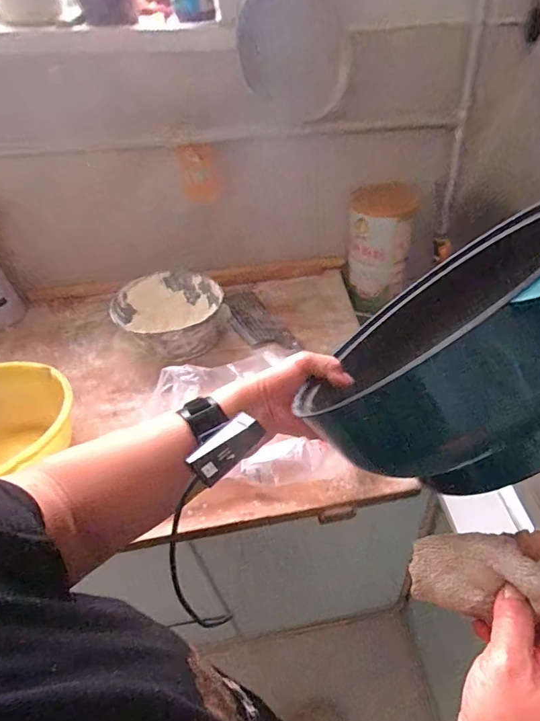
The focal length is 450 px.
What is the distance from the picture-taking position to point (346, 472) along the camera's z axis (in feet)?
1.928

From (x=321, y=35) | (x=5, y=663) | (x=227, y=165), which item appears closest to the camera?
(x=5, y=663)

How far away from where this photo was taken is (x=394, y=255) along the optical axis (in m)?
0.888

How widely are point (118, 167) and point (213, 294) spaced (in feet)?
0.803

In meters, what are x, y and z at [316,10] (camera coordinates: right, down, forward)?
(0.084, -0.503, 0.754)

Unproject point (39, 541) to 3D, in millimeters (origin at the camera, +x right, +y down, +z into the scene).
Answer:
(-130, 109, 270)

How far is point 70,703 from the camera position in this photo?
0.193m

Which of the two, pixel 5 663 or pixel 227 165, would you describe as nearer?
pixel 5 663

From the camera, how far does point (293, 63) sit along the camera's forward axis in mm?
817

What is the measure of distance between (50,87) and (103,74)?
0.300 feet

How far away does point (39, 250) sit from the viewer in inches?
37.93

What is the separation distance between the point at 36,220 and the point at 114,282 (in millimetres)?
165

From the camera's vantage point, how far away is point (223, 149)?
0.865 meters

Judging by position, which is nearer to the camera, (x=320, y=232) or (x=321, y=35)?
(x=321, y=35)

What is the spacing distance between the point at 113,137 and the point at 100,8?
19.9 cm

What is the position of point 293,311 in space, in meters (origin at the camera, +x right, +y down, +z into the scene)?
(0.059, -0.083, 0.904)

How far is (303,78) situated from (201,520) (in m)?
0.730

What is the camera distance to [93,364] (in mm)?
862

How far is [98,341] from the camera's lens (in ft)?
2.972

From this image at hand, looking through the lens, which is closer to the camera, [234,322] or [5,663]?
[5,663]

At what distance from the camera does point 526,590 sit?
8.64 inches

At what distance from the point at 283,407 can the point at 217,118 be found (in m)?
0.659

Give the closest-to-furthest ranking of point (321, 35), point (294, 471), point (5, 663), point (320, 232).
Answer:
point (5, 663), point (294, 471), point (321, 35), point (320, 232)
